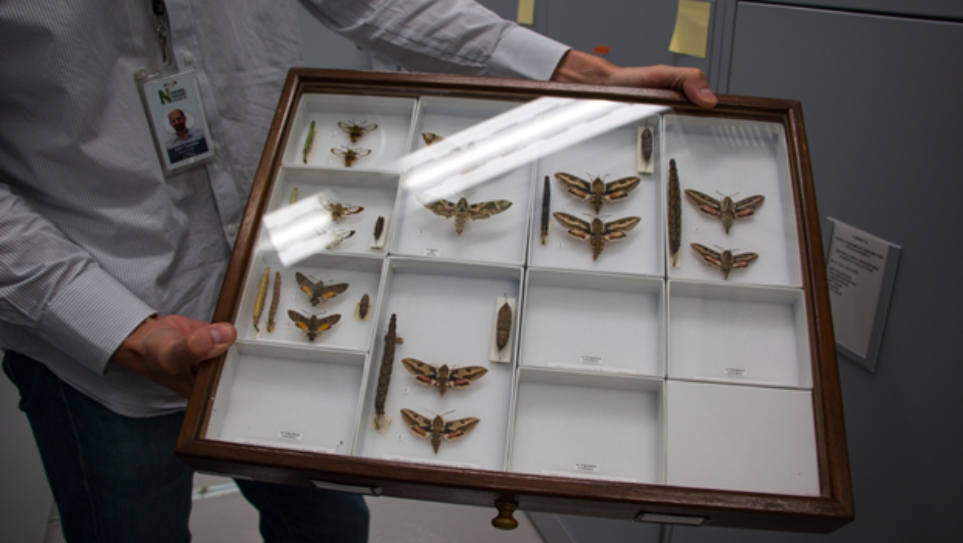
physical length of the id badge = 88 millimetres
the id badge grasp width = 50 millimetres
the white information card span = 139 millimetres
